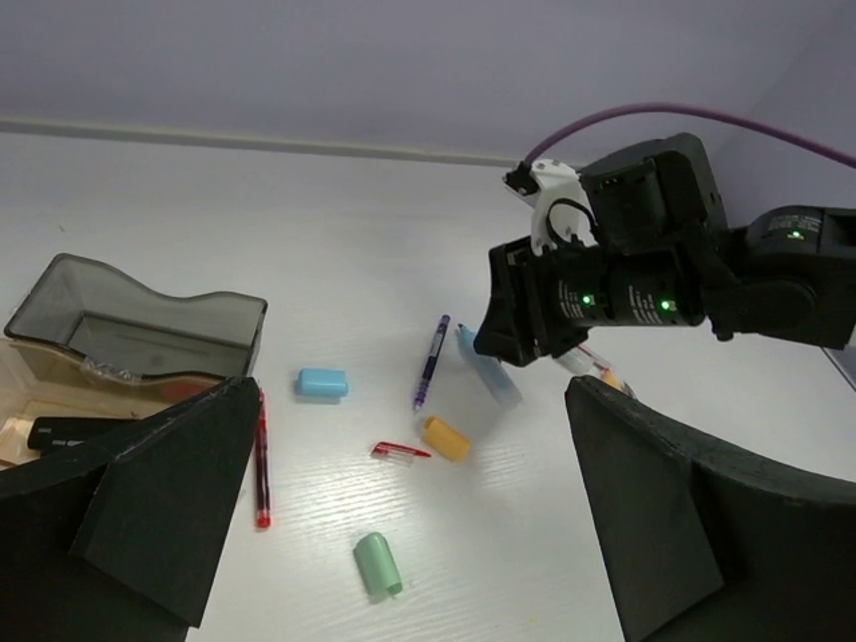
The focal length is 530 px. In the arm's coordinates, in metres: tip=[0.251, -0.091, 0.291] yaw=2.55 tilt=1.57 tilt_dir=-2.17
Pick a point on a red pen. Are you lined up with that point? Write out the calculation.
Red pen: at (262, 484)
Spot straight below the gripper: (307, 602)
Offset right in the picture: about -0.044 m
Offset up in the picture: about 0.076 m
Picture right, in the arm's axes = (cos(yaw), sin(yaw)) = (cos(2.55), sin(2.55)) = (-0.830, 0.558)
Picture up, in the arm's axes = (-sin(yaw), cos(yaw)) = (-0.558, -0.830)
Move = offset right * picture right + offset up * picture up = -0.044 * (-0.830, 0.558) + 0.076 * (-0.558, -0.830) = (-0.006, -0.088) m
Target = tip + move = (0.251, -0.091) + (-0.006, -0.088) = (0.245, -0.179) m
Distance to move = sqrt((-0.006)^2 + (-0.088)^2) = 0.088 m
Lined up (within 0.02 m)? 0.088 >= 0.02, so no
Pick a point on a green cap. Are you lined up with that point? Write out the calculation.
Green cap: at (372, 554)
Spot straight below the gripper: (307, 602)
Offset right in the picture: about 0.042 m
Offset up in the picture: about 0.031 m
Picture right, in the arm's axes = (cos(yaw), sin(yaw)) = (cos(2.55), sin(2.55)) = (-0.830, 0.558)
Picture up, in the arm's axes = (-sin(yaw), cos(yaw)) = (-0.558, -0.830)
Move = offset right * picture right + offset up * picture up = 0.042 * (-0.830, 0.558) + 0.031 * (-0.558, -0.830) = (-0.052, -0.002) m
Target = tip + move = (0.251, -0.091) + (-0.052, -0.002) = (0.199, -0.093) m
Distance to move = sqrt((-0.052)^2 + (-0.002)^2) = 0.052 m
Lined up (within 0.02 m)? 0.052 >= 0.02, so no
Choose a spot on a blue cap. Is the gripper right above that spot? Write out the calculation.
Blue cap: at (316, 381)
Spot straight below the gripper: (307, 602)
Offset right in the picture: about -0.017 m
Offset up in the picture: about 0.166 m
Picture right, in the arm's axes = (cos(yaw), sin(yaw)) = (cos(2.55), sin(2.55)) = (-0.830, 0.558)
Picture up, in the arm's axes = (-sin(yaw), cos(yaw)) = (-0.558, -0.830)
Move = offset right * picture right + offset up * picture up = -0.017 * (-0.830, 0.558) + 0.166 * (-0.558, -0.830) = (-0.079, -0.147) m
Target = tip + move = (0.251, -0.091) + (-0.079, -0.147) = (0.172, -0.238) m
Distance to move = sqrt((-0.079)^2 + (-0.147)^2) = 0.167 m
Lined up (within 0.02 m)? 0.167 >= 0.02, so no
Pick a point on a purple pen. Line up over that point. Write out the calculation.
Purple pen: at (444, 320)
Spot straight below the gripper: (307, 602)
Offset right in the picture: about 0.103 m
Offset up in the picture: about 0.268 m
Picture right, in the arm's axes = (cos(yaw), sin(yaw)) = (cos(2.55), sin(2.55)) = (-0.830, 0.558)
Picture up, in the arm's axes = (-sin(yaw), cos(yaw)) = (-0.558, -0.830)
Move = offset right * picture right + offset up * picture up = 0.103 * (-0.830, 0.558) + 0.268 * (-0.558, -0.830) = (-0.235, -0.165) m
Target = tip + move = (0.251, -0.091) + (-0.235, -0.165) = (0.016, -0.256) m
Distance to move = sqrt((-0.235)^2 + (-0.165)^2) = 0.287 m
Already lined up (within 0.02 m)? 0.287 >= 0.02, so no
